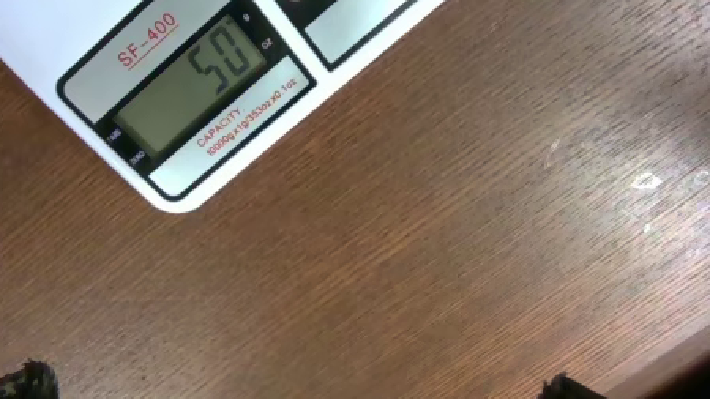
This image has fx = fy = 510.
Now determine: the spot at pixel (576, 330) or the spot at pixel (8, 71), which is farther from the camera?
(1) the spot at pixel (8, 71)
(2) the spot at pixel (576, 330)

(2) the spot at pixel (576, 330)

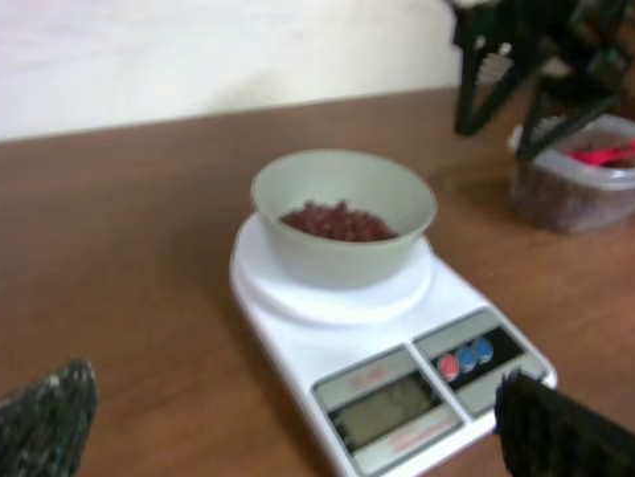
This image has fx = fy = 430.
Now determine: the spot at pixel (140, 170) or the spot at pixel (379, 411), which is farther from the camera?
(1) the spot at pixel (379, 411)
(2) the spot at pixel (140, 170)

(2) the spot at pixel (140, 170)

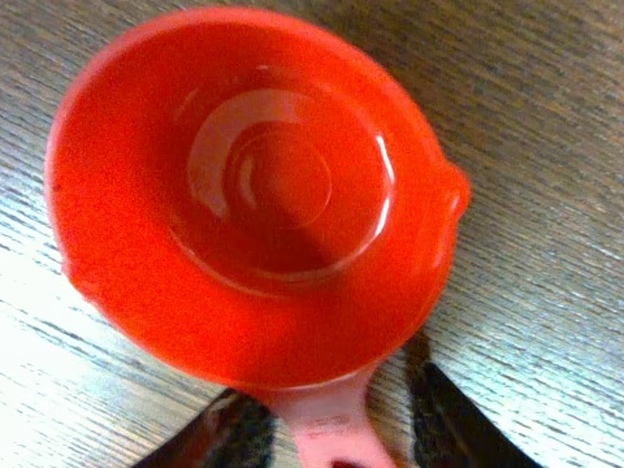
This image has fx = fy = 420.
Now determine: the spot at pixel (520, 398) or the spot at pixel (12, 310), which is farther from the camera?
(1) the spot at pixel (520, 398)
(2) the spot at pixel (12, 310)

(2) the spot at pixel (12, 310)

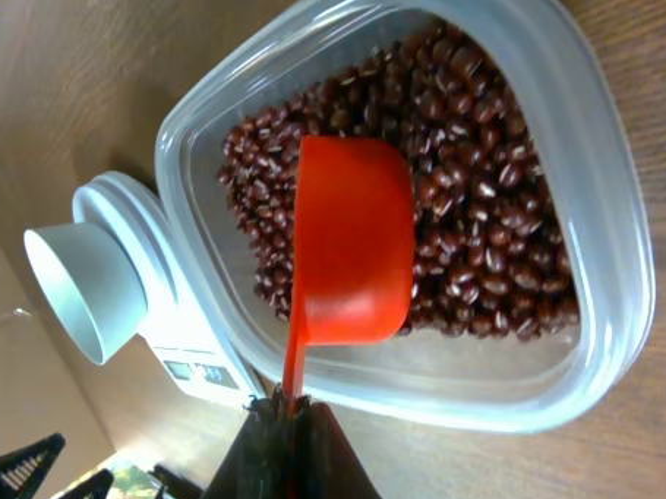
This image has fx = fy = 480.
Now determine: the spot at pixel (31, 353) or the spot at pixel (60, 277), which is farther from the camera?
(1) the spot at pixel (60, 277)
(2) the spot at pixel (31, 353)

(2) the spot at pixel (31, 353)

